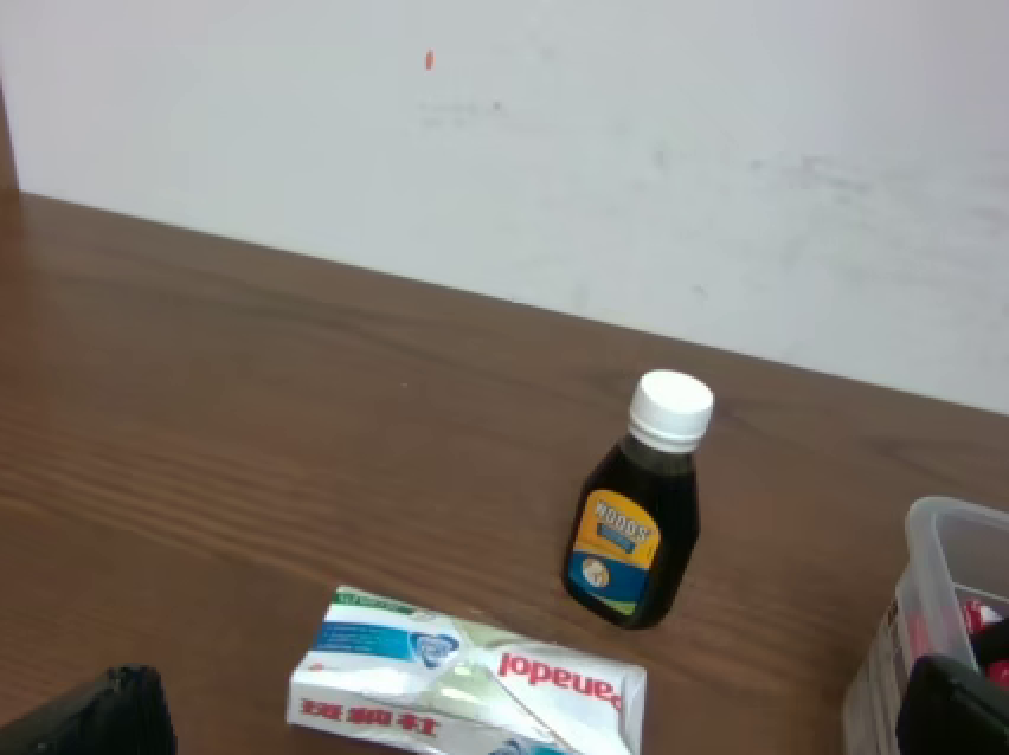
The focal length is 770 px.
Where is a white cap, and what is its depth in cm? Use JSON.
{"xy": [666, 415], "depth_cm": 29.0}
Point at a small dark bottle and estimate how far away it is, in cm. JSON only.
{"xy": [635, 531], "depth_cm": 31.4}
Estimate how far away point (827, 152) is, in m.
0.525
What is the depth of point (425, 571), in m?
0.352
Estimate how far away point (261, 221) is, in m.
0.639
